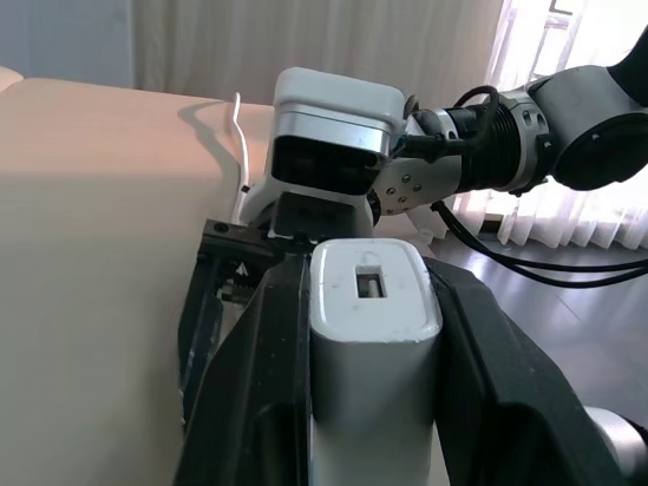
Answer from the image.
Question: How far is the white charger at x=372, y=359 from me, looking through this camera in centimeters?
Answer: 7.4 cm

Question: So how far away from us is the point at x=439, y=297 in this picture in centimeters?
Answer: 8.1 cm

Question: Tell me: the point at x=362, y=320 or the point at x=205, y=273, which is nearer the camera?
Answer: The point at x=362, y=320

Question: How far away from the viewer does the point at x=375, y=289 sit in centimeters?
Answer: 8.5 cm

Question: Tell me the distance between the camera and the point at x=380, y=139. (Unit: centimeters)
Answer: 16.4 cm

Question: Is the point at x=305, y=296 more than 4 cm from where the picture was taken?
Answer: Yes

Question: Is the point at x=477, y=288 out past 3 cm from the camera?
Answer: Yes

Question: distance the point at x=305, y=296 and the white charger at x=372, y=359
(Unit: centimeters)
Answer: 1.5 cm

